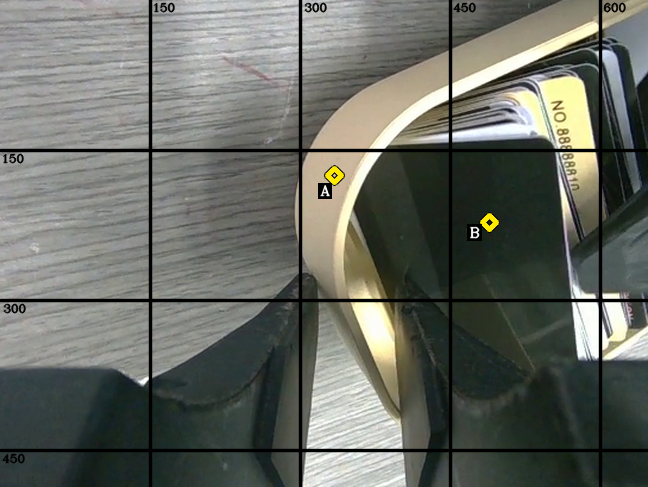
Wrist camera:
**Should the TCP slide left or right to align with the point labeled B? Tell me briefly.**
Hmm, right.

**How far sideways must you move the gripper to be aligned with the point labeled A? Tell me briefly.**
Close to 0.4 cm left.

